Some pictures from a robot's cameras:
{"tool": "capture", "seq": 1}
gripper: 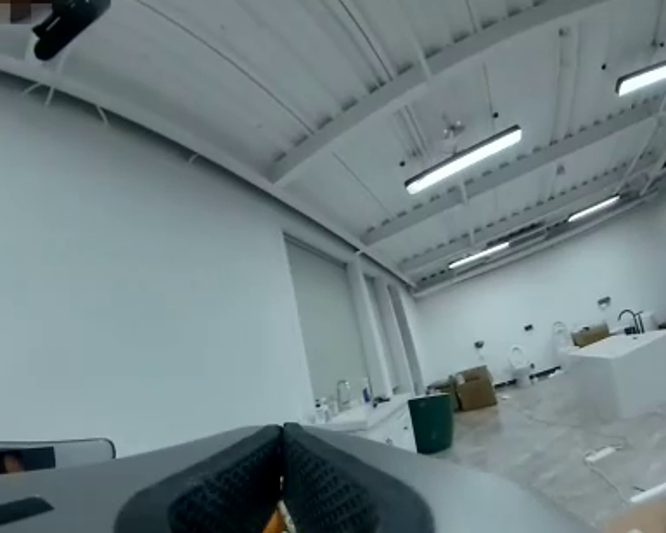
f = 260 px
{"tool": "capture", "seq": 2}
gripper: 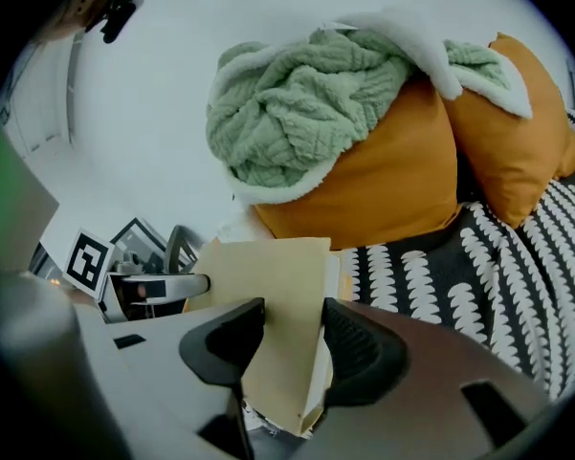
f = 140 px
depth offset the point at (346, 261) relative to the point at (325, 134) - 0.16 m
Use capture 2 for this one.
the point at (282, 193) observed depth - 0.24 m
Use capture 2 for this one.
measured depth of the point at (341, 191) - 0.24 m
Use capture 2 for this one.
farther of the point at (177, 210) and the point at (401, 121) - The point at (177, 210)
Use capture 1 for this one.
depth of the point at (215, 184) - 1.85 m
